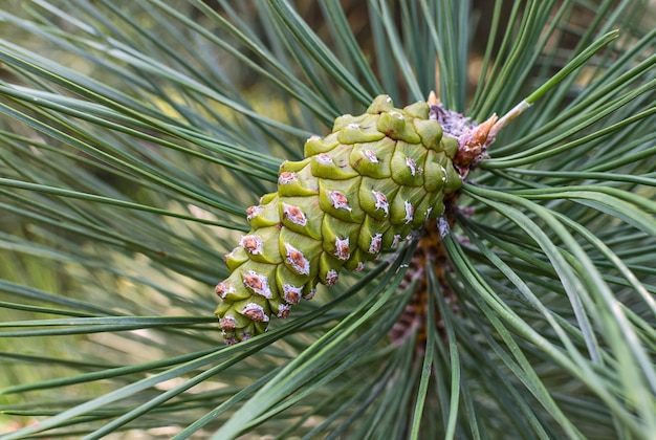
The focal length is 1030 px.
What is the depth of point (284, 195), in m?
0.259
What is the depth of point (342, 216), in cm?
25.3
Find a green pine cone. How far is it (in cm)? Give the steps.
Pixel: (336, 211)
Endpoints: (219, 317), (437, 123)
Size in pixels = √((437 - 219)² + (317 - 123)²) = 292 px
Real size ≈ 7.3 cm
Distance = focal length · real size / size in pixels = 1030 · 7.3 / 292 = 25.8 cm
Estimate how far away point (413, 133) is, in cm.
26.4
